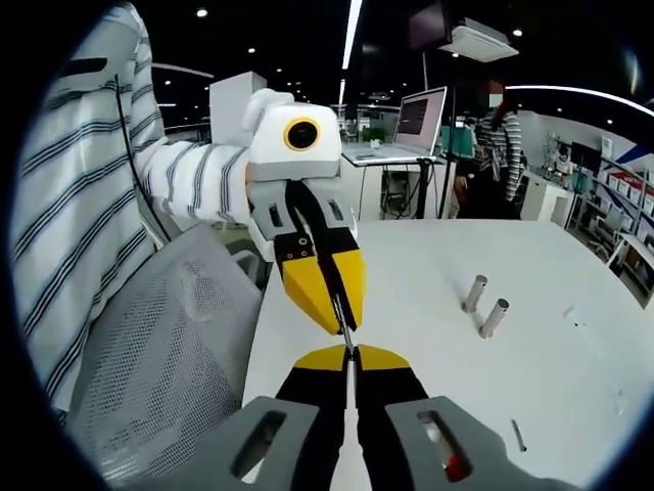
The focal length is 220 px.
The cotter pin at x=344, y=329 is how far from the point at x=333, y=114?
5.9 in
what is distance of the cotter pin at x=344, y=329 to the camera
4.5 in
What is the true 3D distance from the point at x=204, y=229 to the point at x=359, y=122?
203.5 in
